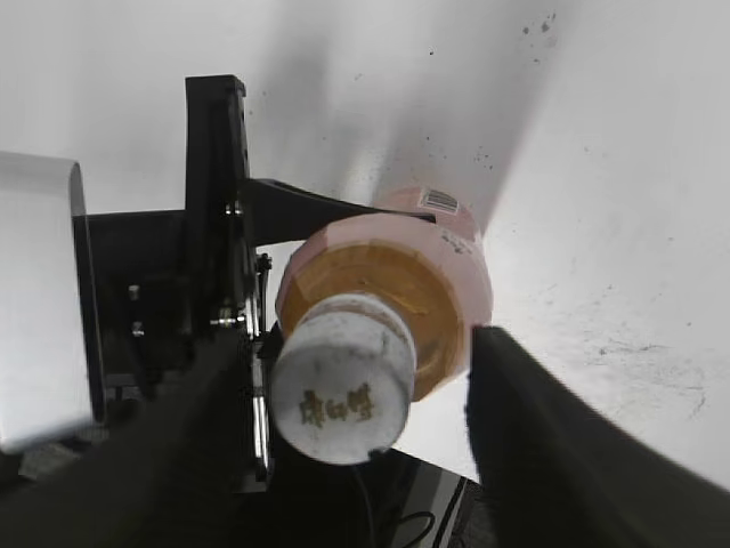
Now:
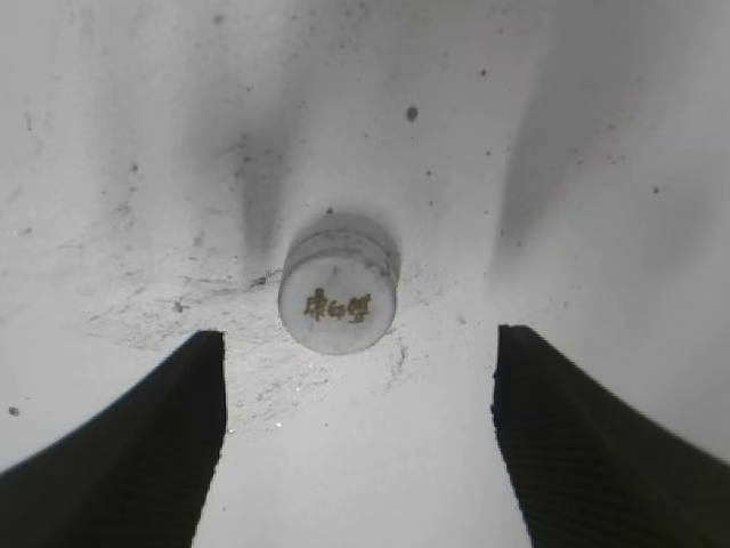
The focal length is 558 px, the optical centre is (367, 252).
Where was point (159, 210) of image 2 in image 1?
[613, 307]
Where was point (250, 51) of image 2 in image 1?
[682, 255]
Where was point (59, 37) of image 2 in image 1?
[607, 235]
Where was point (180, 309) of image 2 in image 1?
[601, 353]
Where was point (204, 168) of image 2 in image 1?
[642, 294]
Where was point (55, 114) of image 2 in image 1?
[589, 261]
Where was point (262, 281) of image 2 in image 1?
[646, 348]
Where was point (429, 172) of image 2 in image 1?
out of view
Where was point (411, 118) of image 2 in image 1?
out of view
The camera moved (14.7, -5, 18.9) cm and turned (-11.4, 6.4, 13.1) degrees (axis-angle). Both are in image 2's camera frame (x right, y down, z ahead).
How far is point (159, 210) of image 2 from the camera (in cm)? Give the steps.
In image 1: (613, 307)
Lens distortion: small
With the camera's turn undone = (613, 307) rotated by (11.4, -6.4, -13.1) degrees = (537, 148)
Disparity in x = 537 - 159 = 378 px
Pixels from centre = 537 - 367 = 170 px
Depth = (focal length * move right - pixels from centre * move ahead) / disparity = (558 * 14.7 - 170 * 18.9) / 378 = (8202.6 - 3213) / 378 = 4989.6 / 378 = 13.2 cm
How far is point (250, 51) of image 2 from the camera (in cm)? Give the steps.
In image 1: (682, 255)
Lens distortion: small
With the camera's turn undone = (682, 255) rotated by (11.4, -6.4, -13.1) degrees = (593, 83)
Disparity in x = 593 - 250 = 343 px
Pixels from centre = 593 - 367 = 226 px
Depth = (focal length * move right - pixels from centre * move ahead) / disparity = (558 * 14.7 - 226 * 18.9) / 343 = (8202.6 - 4271.4) / 343 = 3931.2 / 343 = 11.5 cm
